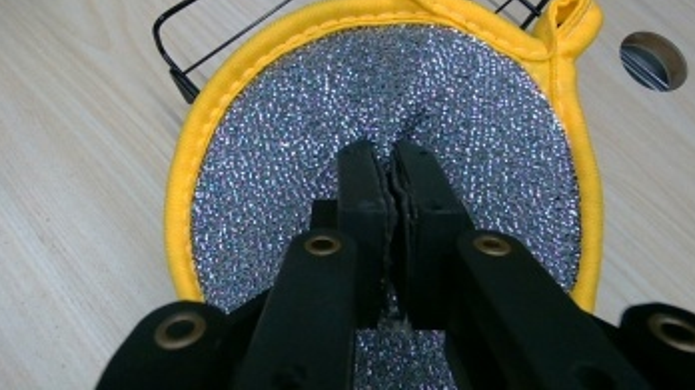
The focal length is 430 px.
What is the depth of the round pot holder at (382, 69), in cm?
12.2
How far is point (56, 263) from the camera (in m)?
0.228
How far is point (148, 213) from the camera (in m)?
0.241
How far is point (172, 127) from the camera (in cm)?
25.9
